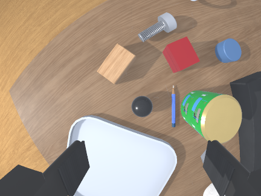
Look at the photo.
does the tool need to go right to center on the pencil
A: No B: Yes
B
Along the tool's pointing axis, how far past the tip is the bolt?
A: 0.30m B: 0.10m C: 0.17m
C
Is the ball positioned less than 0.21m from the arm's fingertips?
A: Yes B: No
A
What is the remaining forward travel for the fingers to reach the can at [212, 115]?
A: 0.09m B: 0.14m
A
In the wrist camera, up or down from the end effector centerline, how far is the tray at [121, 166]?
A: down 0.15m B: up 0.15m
A
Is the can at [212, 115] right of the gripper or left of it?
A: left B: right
B
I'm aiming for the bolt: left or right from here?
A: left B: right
B
